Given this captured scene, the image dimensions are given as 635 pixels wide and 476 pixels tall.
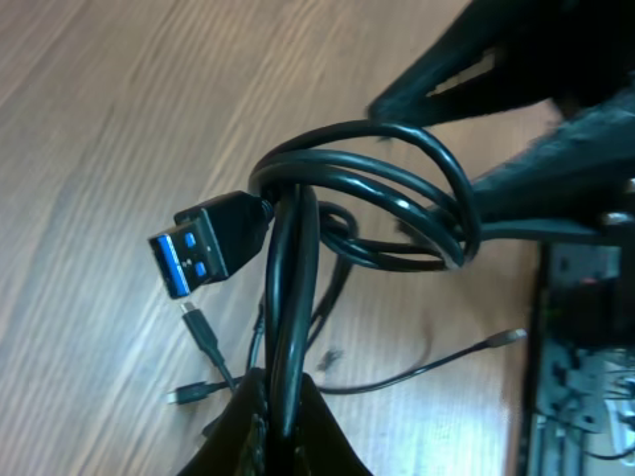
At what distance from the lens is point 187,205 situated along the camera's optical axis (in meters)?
0.413

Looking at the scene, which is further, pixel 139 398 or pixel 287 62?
pixel 287 62

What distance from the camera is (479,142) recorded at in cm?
53.2

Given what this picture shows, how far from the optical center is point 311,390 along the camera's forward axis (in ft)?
0.264

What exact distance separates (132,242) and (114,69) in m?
0.197

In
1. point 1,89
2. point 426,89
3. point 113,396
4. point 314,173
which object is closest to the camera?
point 314,173

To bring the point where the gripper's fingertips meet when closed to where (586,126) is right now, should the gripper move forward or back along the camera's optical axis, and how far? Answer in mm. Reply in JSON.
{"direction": "forward", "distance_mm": 24}

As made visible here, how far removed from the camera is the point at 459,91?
0.174m

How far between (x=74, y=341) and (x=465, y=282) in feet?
1.246

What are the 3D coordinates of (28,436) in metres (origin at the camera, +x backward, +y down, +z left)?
(-0.318, 0.157, 0.227)

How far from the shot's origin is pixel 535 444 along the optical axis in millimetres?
407

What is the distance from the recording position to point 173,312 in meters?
0.378

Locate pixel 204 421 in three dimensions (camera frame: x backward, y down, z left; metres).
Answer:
(-0.355, 0.155, 0.096)

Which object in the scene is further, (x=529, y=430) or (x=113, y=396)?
(x=529, y=430)

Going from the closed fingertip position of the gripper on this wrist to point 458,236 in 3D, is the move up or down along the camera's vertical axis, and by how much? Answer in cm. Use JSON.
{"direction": "up", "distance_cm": 3.4}

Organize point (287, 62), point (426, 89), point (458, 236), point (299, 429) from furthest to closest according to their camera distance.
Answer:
point (287, 62) → point (426, 89) → point (458, 236) → point (299, 429)

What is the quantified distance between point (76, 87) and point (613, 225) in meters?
0.468

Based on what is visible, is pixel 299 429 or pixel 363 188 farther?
pixel 363 188

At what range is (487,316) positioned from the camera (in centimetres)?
45.6

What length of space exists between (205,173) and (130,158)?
76 millimetres

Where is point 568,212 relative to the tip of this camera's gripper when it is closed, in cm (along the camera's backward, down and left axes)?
(-5.2, -4.2, -9.0)

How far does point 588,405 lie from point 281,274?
45.6 centimetres

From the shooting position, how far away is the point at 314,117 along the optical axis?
19.09 inches

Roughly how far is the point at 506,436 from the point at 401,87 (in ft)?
1.265

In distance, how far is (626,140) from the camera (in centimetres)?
11.3

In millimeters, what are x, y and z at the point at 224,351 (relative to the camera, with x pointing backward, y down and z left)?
(-378, 101, 83)

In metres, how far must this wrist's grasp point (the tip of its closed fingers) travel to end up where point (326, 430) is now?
0.031
